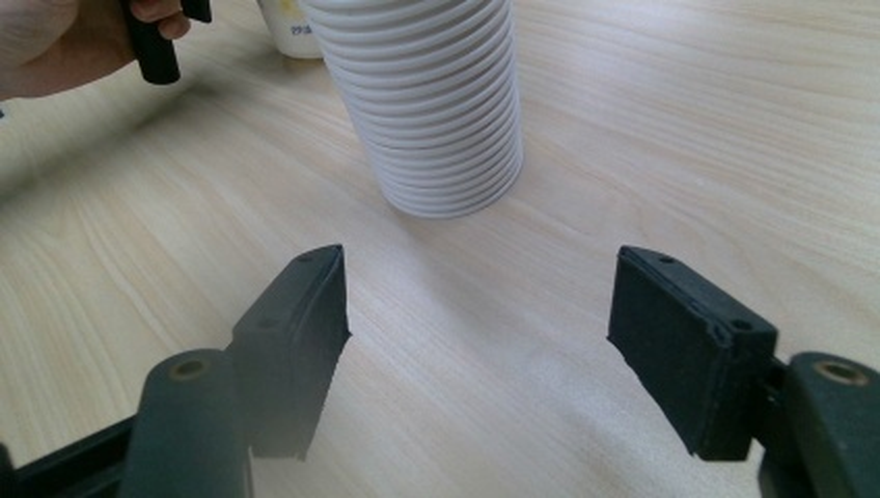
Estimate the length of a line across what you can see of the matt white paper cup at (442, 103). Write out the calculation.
Real size ≈ 6.5 cm
Edges: (349, 110), (517, 98)
Size in the image = √((517 - 349)² + (110 - 98)²) = 168 px
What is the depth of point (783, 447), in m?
0.07
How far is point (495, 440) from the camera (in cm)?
14.6
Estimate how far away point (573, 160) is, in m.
0.21
